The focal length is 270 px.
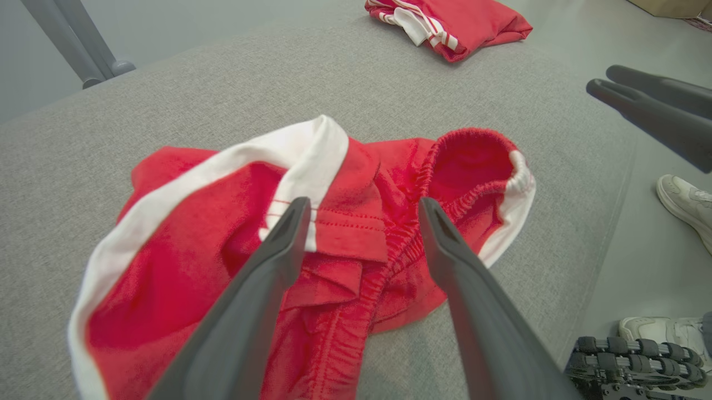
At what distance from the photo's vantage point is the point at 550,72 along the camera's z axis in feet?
1.128

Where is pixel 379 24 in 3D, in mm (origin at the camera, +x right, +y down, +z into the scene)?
(31, -224, 350)

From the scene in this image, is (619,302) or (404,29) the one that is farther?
(619,302)

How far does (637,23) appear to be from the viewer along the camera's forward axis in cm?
159.4

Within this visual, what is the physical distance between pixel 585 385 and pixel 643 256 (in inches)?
17.61

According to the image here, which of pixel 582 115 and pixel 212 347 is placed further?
pixel 582 115

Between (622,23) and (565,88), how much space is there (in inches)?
81.75

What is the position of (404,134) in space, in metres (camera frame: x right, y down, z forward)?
(0.043, -0.053, 0.236)

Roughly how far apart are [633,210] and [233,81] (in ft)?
3.073

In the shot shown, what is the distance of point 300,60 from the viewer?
282 millimetres

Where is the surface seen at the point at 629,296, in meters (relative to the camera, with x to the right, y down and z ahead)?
(0.551, 0.203, 0.518)

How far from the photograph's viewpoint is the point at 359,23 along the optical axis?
346mm

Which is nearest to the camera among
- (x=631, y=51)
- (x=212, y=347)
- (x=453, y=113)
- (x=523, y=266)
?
(x=212, y=347)

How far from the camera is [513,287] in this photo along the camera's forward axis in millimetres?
185

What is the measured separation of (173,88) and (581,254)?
1.217 ft

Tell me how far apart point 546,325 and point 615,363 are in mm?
263

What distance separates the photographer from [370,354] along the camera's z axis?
0.146 meters

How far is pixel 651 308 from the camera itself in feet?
1.653

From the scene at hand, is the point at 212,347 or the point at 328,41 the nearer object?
the point at 212,347

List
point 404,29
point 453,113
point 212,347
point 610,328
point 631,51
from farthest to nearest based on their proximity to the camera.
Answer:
point 631,51, point 610,328, point 404,29, point 453,113, point 212,347

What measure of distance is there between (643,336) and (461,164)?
0.542m

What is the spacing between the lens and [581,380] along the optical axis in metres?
0.335

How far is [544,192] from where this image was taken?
23.2 centimetres
